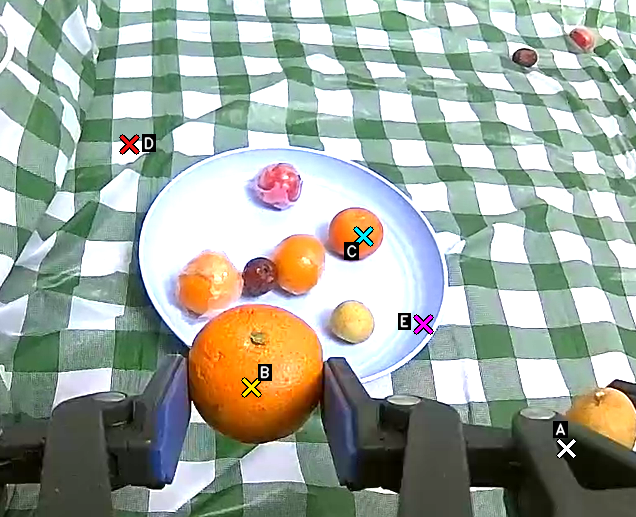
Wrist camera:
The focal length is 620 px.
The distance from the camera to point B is 14.0cm.
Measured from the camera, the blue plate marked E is 38.7cm away.
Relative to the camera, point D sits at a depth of 46.5cm.
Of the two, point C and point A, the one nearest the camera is point A.
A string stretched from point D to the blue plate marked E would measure 26.3cm.
